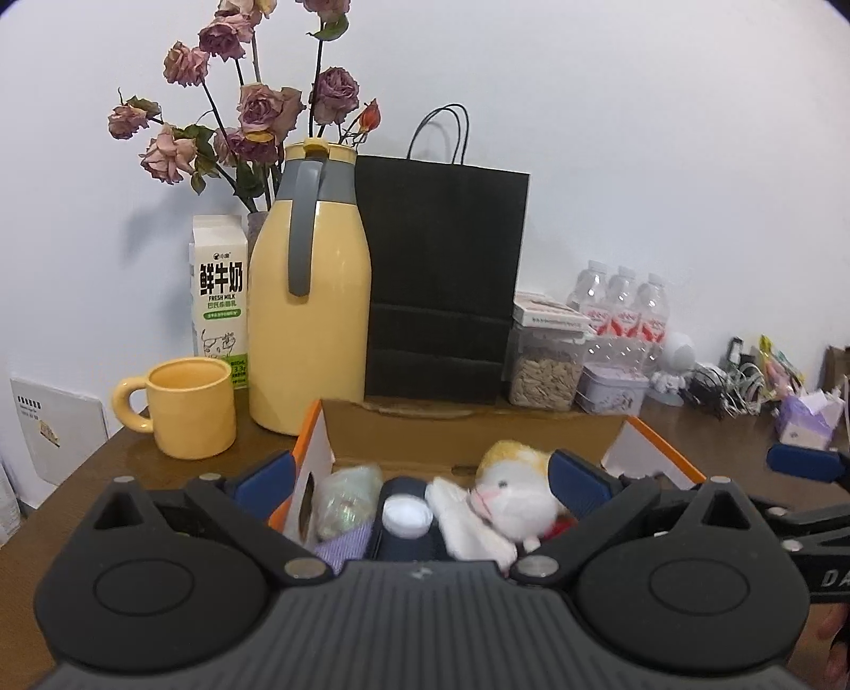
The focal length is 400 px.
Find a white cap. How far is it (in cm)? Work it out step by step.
Location: (407, 518)
Endpoints: (382, 509), (431, 525)
Size in the image = √((431 − 382)² + (525 − 509)²) = 52 px
True size ≈ 3.0 cm
Depth = focal length × true size ÷ size in the image = 400 × 3.0 ÷ 52 = 23.1 cm
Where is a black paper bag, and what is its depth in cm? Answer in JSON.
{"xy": [441, 282], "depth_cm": 52.2}
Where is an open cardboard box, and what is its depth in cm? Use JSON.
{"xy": [468, 438], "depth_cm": 37.7}
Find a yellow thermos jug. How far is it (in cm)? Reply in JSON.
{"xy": [308, 319], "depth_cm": 37.9}
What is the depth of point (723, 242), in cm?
61.5
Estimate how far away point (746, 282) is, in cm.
64.0
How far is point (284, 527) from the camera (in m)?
0.20
